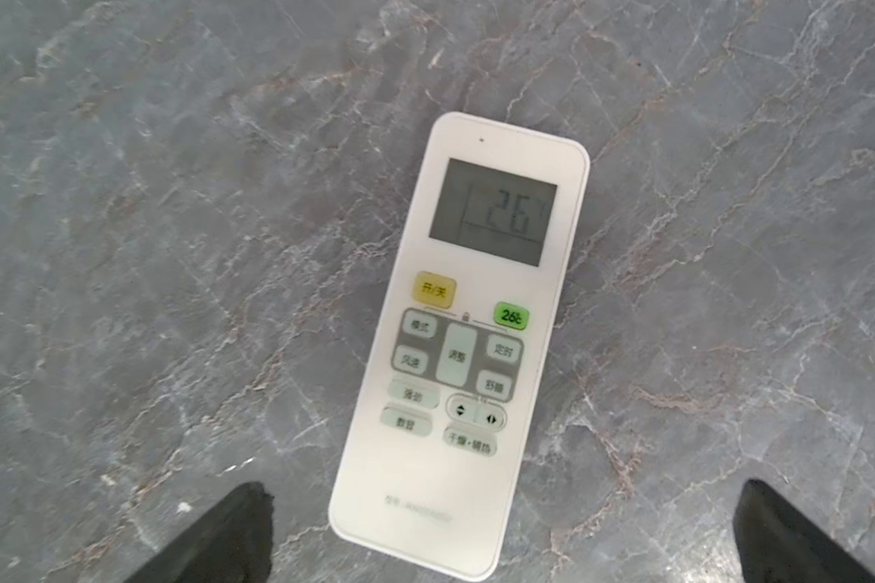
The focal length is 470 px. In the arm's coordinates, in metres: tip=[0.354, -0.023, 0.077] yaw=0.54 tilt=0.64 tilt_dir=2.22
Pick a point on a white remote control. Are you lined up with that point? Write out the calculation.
White remote control: pixel (424, 488)
Spot straight below the gripper: (513, 452)
Error right in the picture ≈ -0.027 m
Error up in the picture ≈ -0.010 m
Picture right, in the arm's axes = (cos(yaw), sin(yaw)) = (cos(0.54), sin(0.54)) = (0.858, 0.514)
Picture up, in the arm's axes = (-sin(yaw), cos(yaw)) = (-0.514, 0.858)
Move = error right · picture right + error up · picture up = -0.027 · (0.858, 0.514) + (-0.010) · (-0.514, 0.858) = (-0.018, -0.022) m
New position = tip + move = (0.354, -0.023) + (-0.018, -0.022) = (0.336, -0.045) m
Distance to move = √((-0.018)² + (-0.022)²) = 0.028 m
Lined up (within 0.02 m)? 0.028 ≥ 0.02, so no
